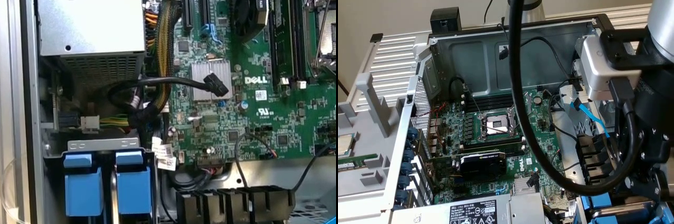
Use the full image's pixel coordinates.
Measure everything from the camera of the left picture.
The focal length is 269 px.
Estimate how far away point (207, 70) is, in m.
0.305
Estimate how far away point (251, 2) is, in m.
0.252
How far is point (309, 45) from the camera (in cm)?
31.3
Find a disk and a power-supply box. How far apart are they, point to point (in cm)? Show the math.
Disk: at (133, 183), depth: about 17.0 cm
Power-supply box: at (92, 16), depth: about 16.1 cm
Difference in the image plane: about 10.6 cm
Depth difference = 17.0 - 16.1 = 0.9 cm
Distance = sqrt(difference in the image plane^2 + depth difference^2) = sqrt(10.6^2 + 0.9^2) = 10.6 cm
